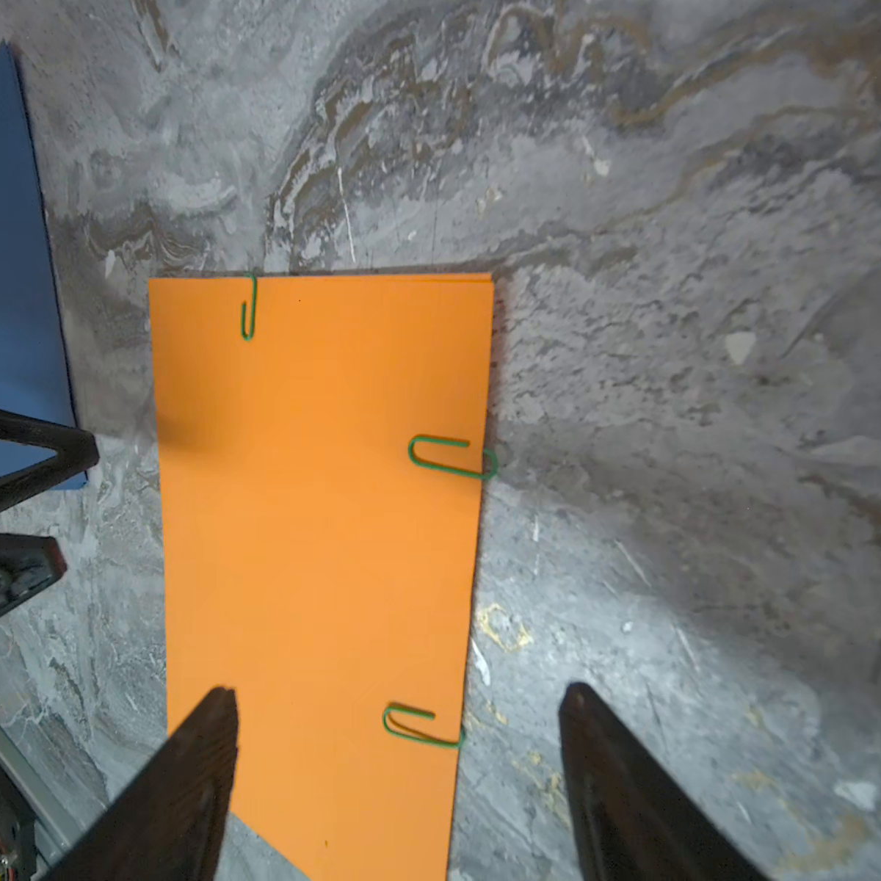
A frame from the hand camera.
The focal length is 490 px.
sideways + vertical offset from gripper axis to the green paperclip near 418,438 Answer: 3 mm right, 22 mm up.
